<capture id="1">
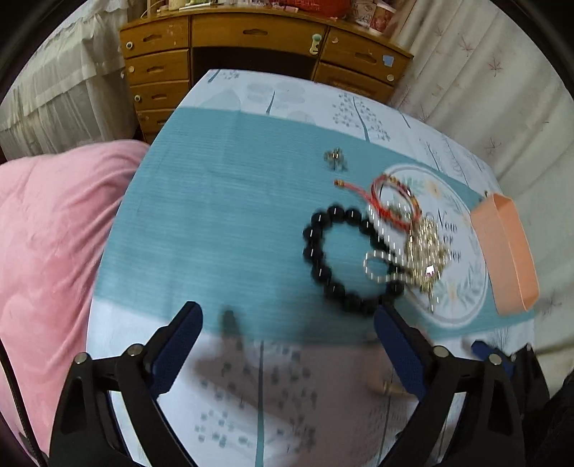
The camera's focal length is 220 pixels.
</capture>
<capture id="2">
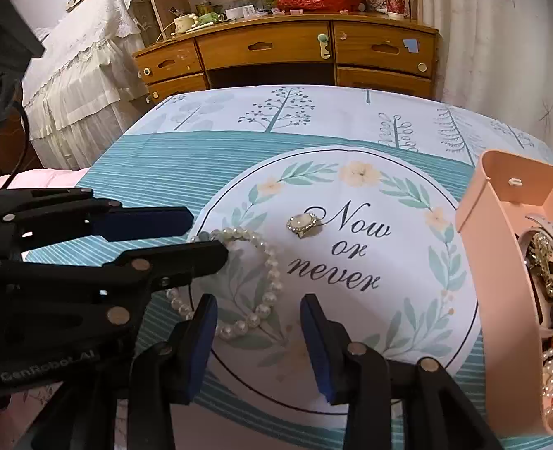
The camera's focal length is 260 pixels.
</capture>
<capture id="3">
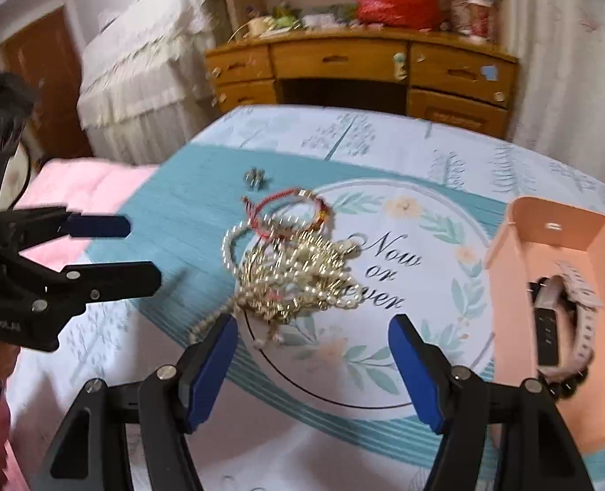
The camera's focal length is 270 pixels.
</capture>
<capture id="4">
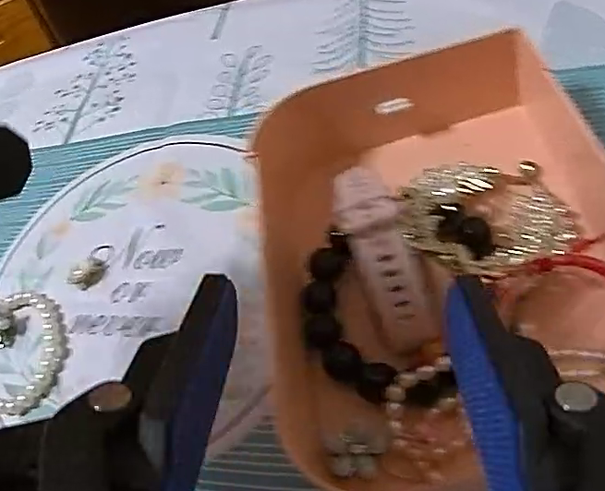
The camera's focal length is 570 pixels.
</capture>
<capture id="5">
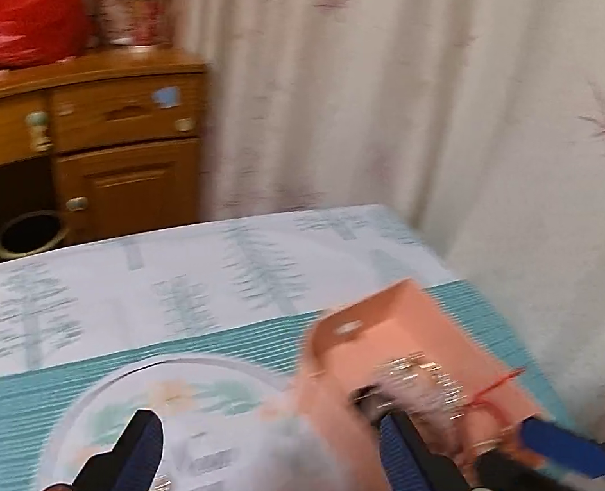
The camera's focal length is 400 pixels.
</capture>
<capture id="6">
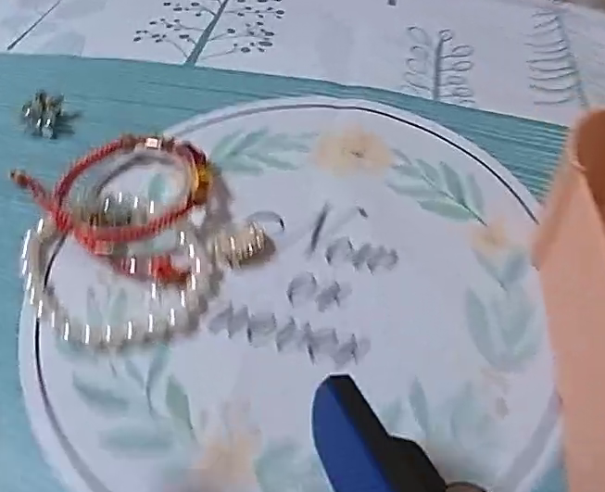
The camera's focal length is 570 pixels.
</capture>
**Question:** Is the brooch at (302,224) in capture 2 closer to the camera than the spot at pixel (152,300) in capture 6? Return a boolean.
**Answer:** true

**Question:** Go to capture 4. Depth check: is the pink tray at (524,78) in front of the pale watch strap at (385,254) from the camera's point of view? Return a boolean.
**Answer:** false

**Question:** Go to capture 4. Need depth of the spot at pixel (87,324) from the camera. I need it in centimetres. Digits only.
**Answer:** 26.4

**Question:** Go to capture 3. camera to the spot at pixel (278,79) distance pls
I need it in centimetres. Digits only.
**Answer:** 90.1

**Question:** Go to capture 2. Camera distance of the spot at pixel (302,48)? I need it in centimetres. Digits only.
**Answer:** 68.6

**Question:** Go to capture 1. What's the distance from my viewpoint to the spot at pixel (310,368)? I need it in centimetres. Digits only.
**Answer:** 13.3

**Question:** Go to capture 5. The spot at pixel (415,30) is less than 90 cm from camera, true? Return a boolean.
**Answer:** true

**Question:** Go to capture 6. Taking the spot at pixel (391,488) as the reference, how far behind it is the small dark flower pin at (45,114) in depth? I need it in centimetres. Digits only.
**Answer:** 16.1

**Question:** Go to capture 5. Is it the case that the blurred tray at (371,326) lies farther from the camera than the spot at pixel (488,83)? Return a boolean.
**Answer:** false

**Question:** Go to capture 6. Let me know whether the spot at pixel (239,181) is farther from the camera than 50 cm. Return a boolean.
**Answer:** false

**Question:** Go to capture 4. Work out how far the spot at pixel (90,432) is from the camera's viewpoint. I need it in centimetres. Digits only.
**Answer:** 7.3

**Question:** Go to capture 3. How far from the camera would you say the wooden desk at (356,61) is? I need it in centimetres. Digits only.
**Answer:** 71.9

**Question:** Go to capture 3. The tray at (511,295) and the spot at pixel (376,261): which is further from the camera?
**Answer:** spot at pixel (376,261)

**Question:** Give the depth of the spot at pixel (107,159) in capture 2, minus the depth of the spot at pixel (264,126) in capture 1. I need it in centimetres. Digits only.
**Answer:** 6.2

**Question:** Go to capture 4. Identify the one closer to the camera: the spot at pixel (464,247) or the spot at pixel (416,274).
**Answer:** spot at pixel (416,274)

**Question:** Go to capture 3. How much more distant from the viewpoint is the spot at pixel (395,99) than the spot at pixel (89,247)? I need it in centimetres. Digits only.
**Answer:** 51.4

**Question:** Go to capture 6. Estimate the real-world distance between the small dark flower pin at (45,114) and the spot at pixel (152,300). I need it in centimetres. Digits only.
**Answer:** 12.1

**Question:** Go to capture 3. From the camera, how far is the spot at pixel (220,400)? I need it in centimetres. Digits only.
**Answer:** 14.4

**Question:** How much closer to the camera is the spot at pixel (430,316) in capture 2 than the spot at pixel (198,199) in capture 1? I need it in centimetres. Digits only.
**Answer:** 5.5

